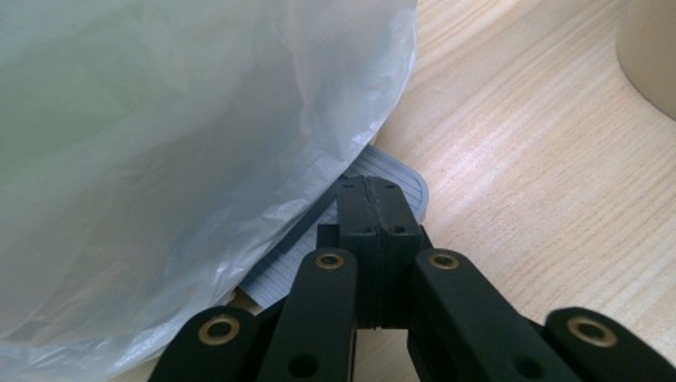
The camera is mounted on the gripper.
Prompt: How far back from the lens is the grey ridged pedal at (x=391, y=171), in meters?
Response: About 0.113 meters

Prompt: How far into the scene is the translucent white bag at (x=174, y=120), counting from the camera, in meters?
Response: About 0.056 meters

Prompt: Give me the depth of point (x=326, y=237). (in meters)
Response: About 0.086 meters

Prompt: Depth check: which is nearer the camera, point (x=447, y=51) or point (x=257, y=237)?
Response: Point (x=257, y=237)

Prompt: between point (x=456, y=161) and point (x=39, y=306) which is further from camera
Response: Point (x=456, y=161)

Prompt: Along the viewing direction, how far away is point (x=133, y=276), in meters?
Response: About 0.071 meters

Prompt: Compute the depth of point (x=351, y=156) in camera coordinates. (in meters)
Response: About 0.103 meters

